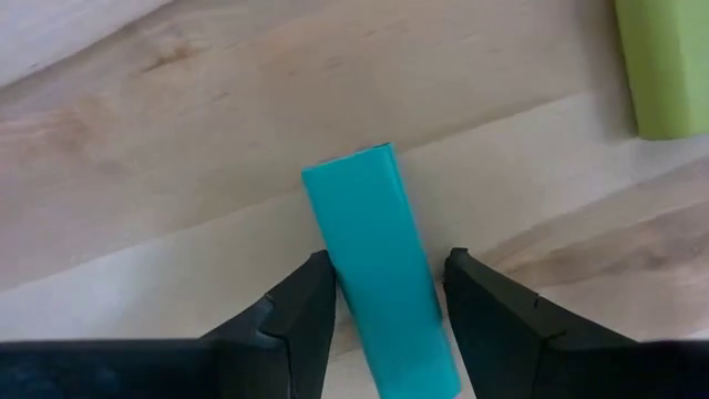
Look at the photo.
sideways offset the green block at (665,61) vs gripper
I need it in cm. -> 6.4 centimeters to the right, roughly.
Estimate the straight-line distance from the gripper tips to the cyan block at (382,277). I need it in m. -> The gap is 0.016 meters.
